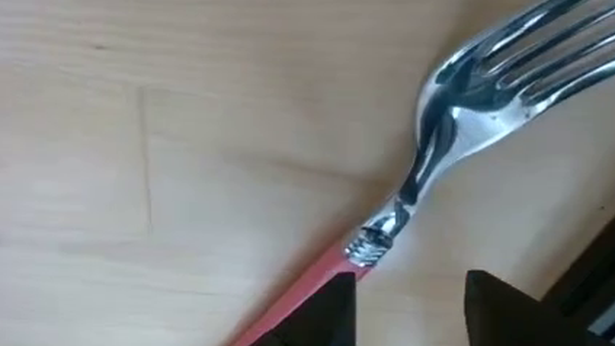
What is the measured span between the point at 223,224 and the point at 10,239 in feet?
0.19

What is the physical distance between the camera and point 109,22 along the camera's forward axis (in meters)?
0.09

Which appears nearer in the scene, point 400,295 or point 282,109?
point 282,109

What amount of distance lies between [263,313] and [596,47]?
0.12 meters

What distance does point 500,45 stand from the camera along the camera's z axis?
0.08 m

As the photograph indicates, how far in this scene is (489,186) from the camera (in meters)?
0.11

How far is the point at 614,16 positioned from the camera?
3.14 inches

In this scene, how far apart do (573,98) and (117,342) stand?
6.39 inches

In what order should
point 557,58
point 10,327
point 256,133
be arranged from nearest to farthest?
point 557,58 < point 256,133 < point 10,327

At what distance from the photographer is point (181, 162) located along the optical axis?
0.365 ft

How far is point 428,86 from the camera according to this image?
91mm

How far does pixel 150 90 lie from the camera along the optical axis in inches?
3.89

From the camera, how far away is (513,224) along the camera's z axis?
0.12 meters

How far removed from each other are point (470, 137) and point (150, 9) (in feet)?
0.21

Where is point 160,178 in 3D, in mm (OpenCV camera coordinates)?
(-34, 1, 115)

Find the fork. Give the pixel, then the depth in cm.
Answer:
[477,134], 9.5 cm

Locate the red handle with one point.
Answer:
[310,291]

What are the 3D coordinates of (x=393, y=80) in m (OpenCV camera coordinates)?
(0.017, -0.018, 0.092)

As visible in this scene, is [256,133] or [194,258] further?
[194,258]
